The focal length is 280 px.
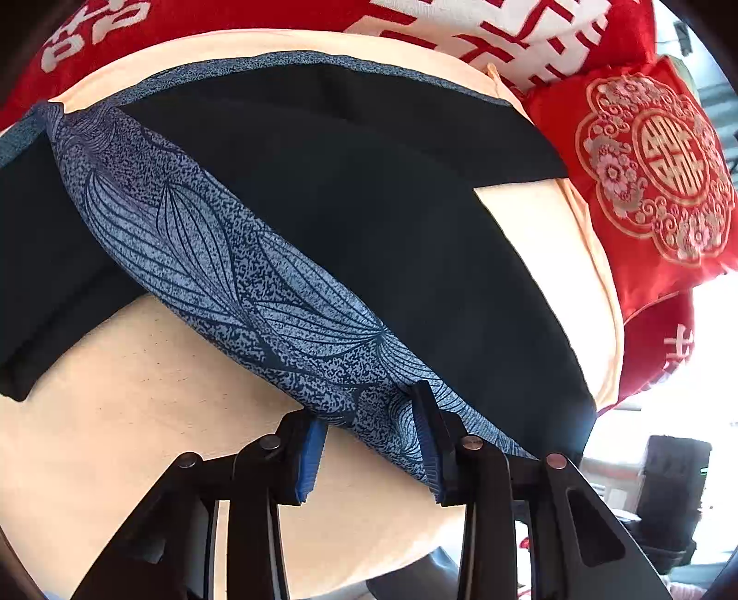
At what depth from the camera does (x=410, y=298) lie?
0.494 feet

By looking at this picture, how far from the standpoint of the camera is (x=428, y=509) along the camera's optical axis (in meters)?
0.15

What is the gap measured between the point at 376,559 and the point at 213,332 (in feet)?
0.56

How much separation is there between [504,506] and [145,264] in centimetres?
13.9

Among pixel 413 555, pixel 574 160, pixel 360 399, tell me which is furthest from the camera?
pixel 574 160

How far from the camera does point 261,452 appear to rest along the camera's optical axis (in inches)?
2.83

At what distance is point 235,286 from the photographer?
9.9 centimetres

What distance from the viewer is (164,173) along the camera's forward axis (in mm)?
84

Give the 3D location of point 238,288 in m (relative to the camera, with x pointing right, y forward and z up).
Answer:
(-0.051, 0.100, 0.010)

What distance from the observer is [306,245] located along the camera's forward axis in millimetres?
129

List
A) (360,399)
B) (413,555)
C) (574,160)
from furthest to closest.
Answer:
(574,160), (413,555), (360,399)

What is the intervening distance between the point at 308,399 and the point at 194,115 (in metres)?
0.17

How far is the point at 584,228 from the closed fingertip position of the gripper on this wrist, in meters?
0.37

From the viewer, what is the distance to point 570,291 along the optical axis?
0.25m

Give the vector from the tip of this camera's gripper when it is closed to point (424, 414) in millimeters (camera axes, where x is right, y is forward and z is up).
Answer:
(20, -31, -2)

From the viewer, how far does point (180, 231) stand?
90 millimetres

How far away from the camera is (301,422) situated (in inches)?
3.53

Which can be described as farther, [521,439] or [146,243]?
[521,439]

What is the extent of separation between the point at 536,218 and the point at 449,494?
0.896ft

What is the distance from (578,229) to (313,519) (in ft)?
1.36

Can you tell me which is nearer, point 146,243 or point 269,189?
point 146,243

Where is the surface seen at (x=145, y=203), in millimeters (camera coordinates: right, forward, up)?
(-92, 82, 46)

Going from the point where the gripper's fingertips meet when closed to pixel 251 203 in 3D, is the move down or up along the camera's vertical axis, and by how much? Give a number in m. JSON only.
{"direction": "up", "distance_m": 0.087}

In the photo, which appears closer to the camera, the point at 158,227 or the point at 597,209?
the point at 158,227

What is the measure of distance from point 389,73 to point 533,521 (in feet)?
0.95

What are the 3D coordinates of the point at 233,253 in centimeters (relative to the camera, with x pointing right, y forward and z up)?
(-5.3, 9.9, 2.4)

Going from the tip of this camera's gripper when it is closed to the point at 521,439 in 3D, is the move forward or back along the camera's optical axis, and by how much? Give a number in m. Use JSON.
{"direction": "forward", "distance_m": 0.055}
